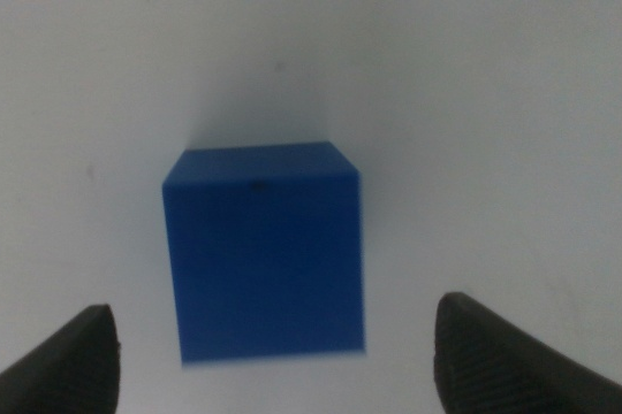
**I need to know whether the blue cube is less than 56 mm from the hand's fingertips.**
yes

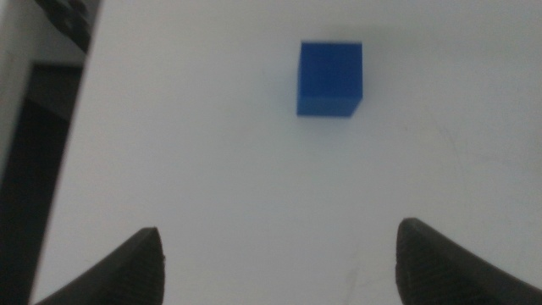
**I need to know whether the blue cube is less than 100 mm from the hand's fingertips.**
no

